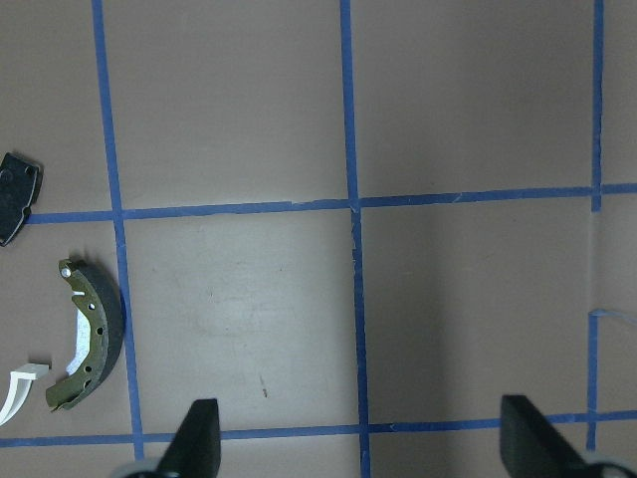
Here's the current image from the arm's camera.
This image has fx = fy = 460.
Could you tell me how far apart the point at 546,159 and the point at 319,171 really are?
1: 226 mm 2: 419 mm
1

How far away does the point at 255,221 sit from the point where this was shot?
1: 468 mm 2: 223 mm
1

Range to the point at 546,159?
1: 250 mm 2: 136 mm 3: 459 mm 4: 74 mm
3

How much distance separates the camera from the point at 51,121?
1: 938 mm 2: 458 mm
2

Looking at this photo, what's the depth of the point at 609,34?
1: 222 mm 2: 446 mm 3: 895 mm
2

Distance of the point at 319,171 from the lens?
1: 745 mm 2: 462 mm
2

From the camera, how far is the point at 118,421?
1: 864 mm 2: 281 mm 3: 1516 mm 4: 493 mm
4

